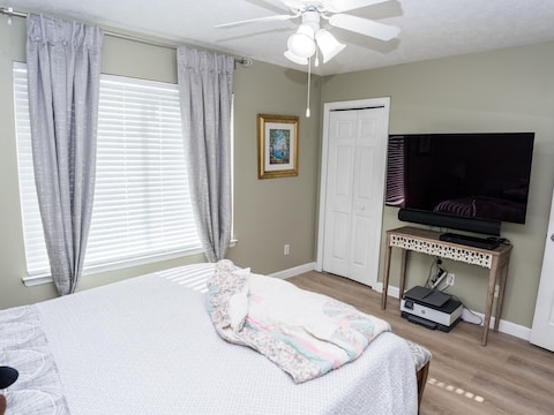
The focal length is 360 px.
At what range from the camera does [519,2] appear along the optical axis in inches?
81.9

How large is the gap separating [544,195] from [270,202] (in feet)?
8.18

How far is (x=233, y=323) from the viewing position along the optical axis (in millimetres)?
1782

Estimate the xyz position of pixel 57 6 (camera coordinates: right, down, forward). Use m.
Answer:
(-1.40, -1.29, 2.35)

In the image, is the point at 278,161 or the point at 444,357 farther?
the point at 278,161

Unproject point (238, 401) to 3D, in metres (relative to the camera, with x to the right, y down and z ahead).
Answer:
(-0.14, 0.70, 1.32)

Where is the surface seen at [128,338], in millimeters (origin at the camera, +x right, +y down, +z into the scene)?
(-704, 622, 1744)

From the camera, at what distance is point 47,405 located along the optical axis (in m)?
1.29

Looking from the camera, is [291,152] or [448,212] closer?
[448,212]

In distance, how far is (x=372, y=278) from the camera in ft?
13.6

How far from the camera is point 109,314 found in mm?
1983

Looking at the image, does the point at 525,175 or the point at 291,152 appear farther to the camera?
the point at 291,152

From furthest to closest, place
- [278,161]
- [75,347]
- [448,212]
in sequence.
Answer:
[278,161]
[448,212]
[75,347]

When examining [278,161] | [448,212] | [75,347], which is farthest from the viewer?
[278,161]

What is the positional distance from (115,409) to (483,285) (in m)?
3.14

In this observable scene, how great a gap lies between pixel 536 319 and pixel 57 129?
12.9 ft

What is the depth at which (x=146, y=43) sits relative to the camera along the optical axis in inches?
115

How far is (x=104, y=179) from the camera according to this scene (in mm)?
2874

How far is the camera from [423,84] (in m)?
3.53

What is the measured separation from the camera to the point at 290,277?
4.42 m

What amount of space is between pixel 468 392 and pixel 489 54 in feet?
8.81

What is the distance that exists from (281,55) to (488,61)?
71.8 inches

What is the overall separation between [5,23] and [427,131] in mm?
3446
